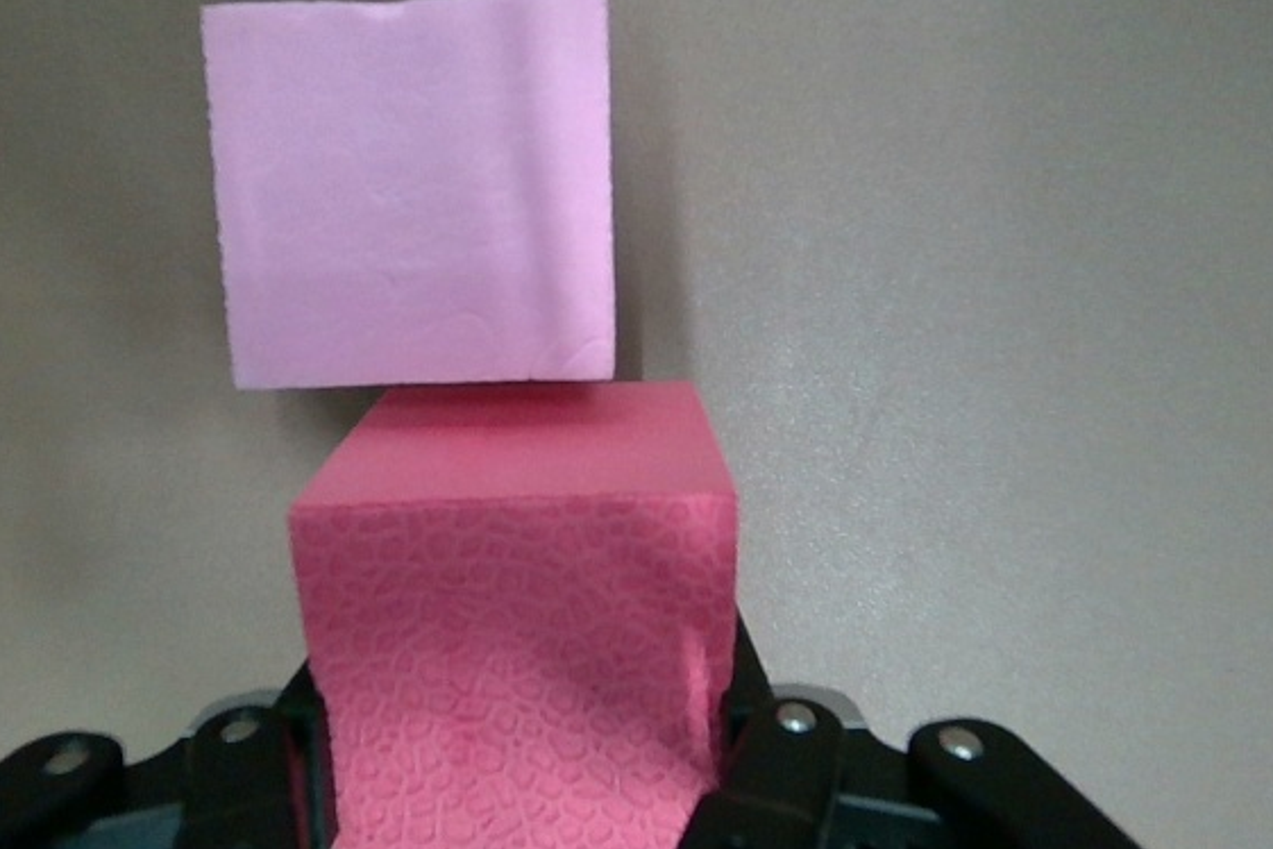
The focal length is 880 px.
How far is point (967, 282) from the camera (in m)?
0.198
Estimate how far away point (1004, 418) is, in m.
0.203
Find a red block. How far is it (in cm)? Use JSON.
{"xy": [516, 548], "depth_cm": 11.5}
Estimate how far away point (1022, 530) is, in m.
0.208
